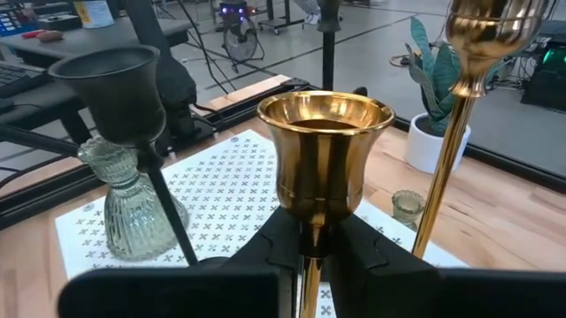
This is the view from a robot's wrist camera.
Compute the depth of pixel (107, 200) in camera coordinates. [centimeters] Approximately 22.5 centimeters.
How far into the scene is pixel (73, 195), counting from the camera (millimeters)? Approximately 539 millimeters.
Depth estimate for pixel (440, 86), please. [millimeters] Approximately 454 millimeters.
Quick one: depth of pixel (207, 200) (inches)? Approximately 11.1 inches.
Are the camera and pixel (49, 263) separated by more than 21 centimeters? Yes.
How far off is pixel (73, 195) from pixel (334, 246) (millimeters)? Approximately 619 millimeters.
